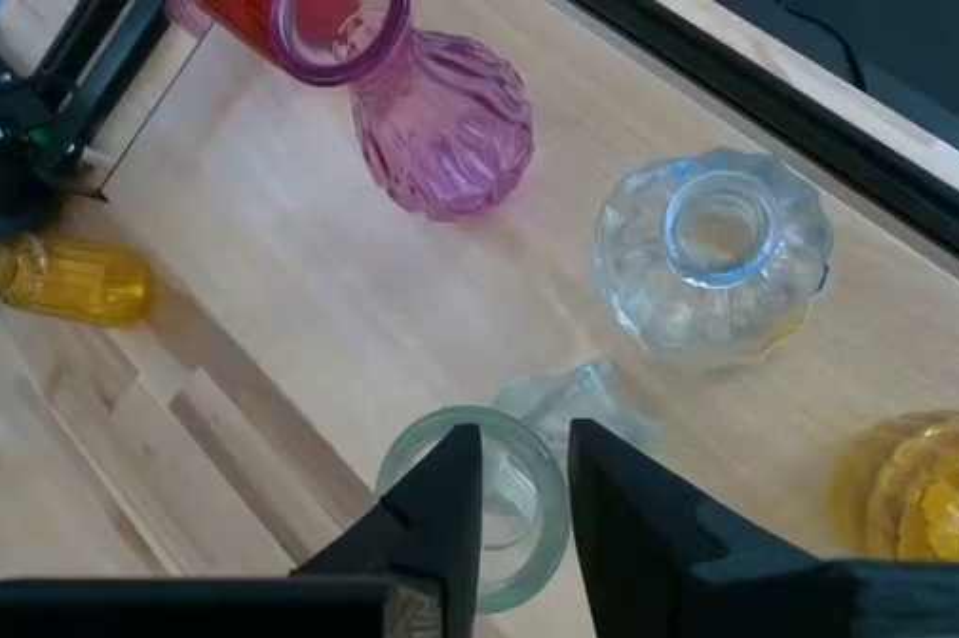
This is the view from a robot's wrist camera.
If the yellow vase seen at (59, 276) is pushed straight away from the pink vase seen at (443, 120), which way does the yellow vase seen at (59, 276) slide in the image, left or right?
left
When the yellow vase seen at (59, 276) and the pink vase seen at (443, 120) are slid together sideways, which edge of the yellow vase seen at (59, 276) makes contact, left or right?
right
With view-space z negative in front of the camera, would the pink vase seen at (443, 120) or the yellow vase seen at (59, 276) have a z of smaller magnitude? Answer the yellow vase seen at (59, 276) or the pink vase seen at (443, 120).
the pink vase
